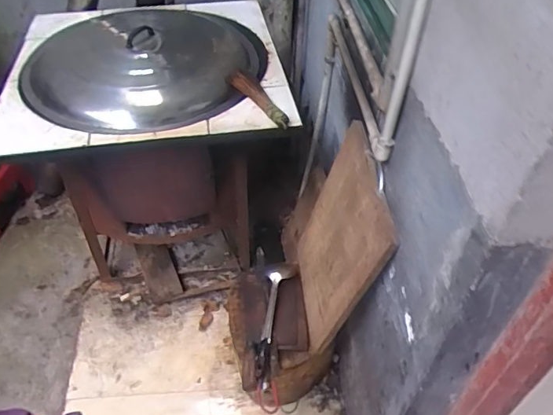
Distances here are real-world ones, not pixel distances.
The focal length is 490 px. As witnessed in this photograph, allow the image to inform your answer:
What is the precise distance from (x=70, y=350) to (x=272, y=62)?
40.25 inches

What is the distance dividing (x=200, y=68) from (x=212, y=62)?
0.112 ft

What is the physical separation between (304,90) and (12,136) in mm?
956

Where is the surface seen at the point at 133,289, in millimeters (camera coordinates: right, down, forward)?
(-457, 262, 1538)

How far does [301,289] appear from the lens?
125.6 cm

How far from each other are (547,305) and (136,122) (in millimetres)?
898

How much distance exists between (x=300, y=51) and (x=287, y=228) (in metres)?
0.607

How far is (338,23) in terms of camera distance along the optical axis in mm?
1093

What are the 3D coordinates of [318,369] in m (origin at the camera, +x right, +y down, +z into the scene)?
(0.110, 0.426, 1.296)

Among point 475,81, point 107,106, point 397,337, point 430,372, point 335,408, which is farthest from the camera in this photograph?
point 335,408

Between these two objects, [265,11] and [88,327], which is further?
[265,11]

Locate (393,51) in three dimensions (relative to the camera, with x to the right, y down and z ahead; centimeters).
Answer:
(18.3, -24.3, 76.1)

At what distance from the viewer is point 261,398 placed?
1287mm

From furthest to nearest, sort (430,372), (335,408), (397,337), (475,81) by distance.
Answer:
(335,408), (397,337), (430,372), (475,81)

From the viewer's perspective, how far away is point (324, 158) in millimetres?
1356

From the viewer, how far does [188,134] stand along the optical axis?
108.2 cm

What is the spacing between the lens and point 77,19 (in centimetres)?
137.8

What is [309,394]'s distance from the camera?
1.319 m

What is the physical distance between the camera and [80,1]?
1.702m

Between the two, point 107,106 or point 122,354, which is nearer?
point 107,106

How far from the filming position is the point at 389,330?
0.947 meters

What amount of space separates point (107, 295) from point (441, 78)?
1243 mm

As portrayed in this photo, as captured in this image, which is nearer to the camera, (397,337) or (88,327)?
(397,337)
